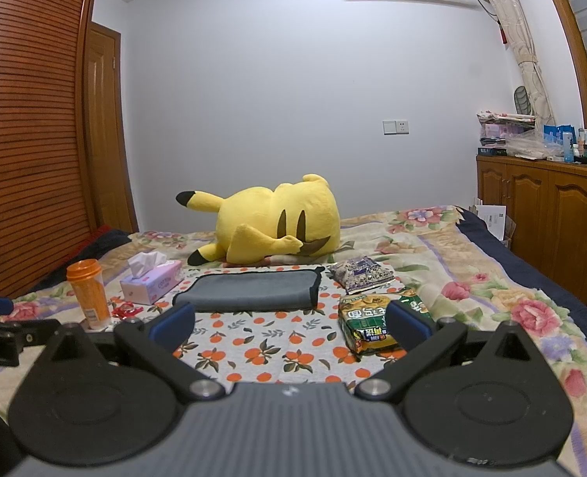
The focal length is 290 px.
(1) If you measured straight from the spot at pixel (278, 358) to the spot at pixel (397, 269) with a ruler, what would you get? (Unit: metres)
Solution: Roughly 0.420 m.
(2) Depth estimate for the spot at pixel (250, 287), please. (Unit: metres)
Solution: Roughly 0.621 m.
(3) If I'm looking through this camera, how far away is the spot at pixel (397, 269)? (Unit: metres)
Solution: Roughly 0.695 m.
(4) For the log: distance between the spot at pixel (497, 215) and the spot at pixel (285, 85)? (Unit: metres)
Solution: Roughly 1.570 m.
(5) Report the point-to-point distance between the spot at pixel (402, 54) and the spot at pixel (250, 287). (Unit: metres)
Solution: Roughly 1.833 m.
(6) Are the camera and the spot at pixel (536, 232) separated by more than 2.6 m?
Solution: No.
